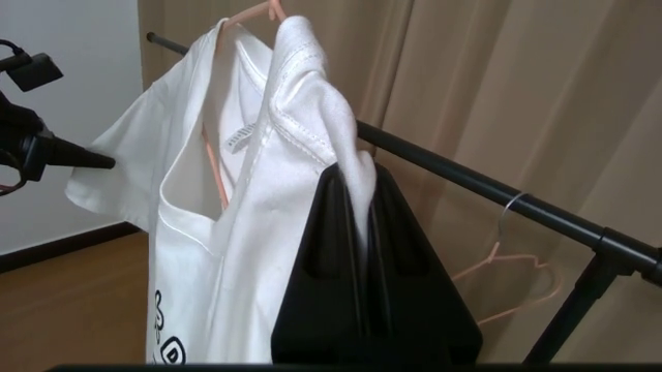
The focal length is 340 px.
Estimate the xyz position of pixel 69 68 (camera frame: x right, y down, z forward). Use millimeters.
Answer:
(-1003, -448, 1262)

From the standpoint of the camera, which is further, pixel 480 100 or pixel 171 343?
pixel 480 100

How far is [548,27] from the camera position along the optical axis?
523 millimetres

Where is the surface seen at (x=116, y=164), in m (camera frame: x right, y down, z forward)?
(-0.311, -0.031, 0.479)

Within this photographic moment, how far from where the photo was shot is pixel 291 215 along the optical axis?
0.145 metres

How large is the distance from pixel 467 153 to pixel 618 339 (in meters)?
0.406

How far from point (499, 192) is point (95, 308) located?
1.687 m

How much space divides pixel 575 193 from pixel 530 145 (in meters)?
0.106

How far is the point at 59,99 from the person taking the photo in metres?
1.272

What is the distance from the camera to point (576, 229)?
327mm

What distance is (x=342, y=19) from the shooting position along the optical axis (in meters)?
0.765

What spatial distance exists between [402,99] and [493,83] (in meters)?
0.181

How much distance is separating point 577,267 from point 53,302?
1.837 m

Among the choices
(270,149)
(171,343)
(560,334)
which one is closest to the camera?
(270,149)

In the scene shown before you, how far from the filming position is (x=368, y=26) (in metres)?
0.733

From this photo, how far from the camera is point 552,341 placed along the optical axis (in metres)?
0.357

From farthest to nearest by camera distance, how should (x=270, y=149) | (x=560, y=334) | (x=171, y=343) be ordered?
(x=560, y=334), (x=171, y=343), (x=270, y=149)

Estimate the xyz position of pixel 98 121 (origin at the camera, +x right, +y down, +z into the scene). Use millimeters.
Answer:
(-996, -276, 1414)

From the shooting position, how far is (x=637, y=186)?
1.604 ft

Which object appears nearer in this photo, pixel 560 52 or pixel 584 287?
pixel 584 287

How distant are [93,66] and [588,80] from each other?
1592 millimetres

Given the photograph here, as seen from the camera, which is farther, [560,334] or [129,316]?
[129,316]

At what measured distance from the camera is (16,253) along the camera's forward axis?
140.6 centimetres
